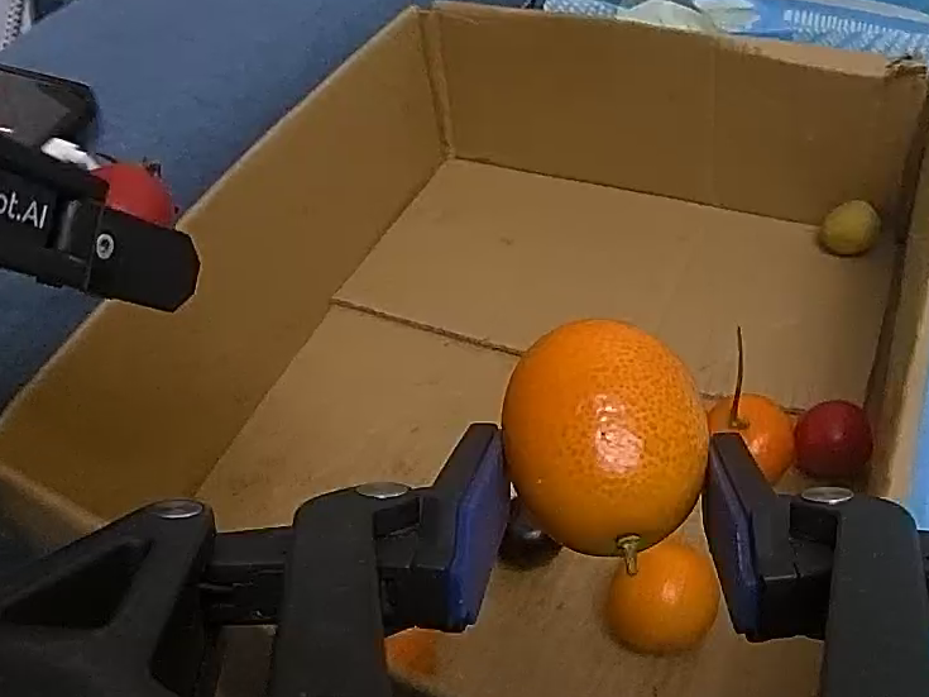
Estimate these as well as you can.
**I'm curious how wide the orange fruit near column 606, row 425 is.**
3.0 cm

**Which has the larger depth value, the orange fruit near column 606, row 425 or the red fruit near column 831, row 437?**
The red fruit

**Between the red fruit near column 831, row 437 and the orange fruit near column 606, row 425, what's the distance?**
24.7 cm

